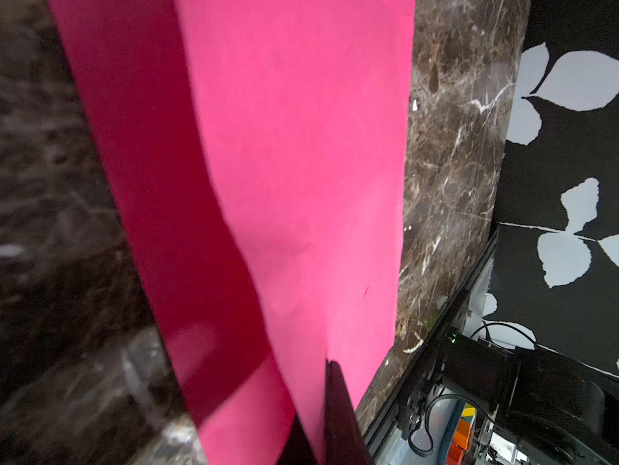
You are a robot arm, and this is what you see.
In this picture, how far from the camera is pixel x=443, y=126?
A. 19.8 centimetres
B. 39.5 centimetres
A.

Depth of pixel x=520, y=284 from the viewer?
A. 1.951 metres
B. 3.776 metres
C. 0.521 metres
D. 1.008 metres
C.

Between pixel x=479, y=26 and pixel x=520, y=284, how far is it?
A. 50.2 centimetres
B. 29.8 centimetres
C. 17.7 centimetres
A.

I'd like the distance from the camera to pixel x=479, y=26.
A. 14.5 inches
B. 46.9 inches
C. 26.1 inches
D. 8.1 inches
D.

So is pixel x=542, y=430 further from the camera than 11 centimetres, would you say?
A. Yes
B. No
A.

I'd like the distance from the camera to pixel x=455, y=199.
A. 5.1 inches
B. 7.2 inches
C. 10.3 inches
C.

